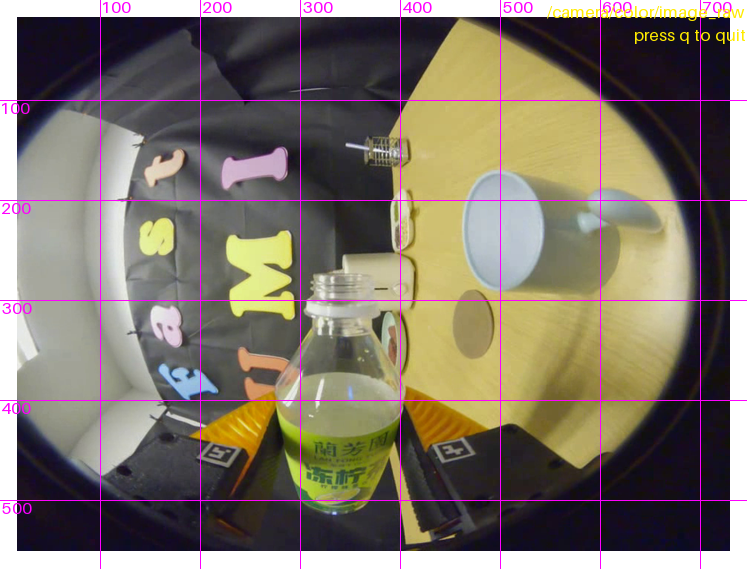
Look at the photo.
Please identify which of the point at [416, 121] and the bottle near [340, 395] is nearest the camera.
The bottle near [340, 395].
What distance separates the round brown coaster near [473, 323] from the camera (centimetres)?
Roughly 32.5 cm.
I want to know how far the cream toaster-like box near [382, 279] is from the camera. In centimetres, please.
Roughly 51.0 cm.
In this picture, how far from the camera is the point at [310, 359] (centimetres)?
Roughly 9.8 cm.
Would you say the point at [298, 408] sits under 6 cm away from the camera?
No.
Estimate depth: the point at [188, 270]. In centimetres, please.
Roughly 78.0 cm.
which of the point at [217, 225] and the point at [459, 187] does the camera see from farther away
The point at [217, 225].
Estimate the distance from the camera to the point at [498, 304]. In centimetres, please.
Roughly 27.3 cm.
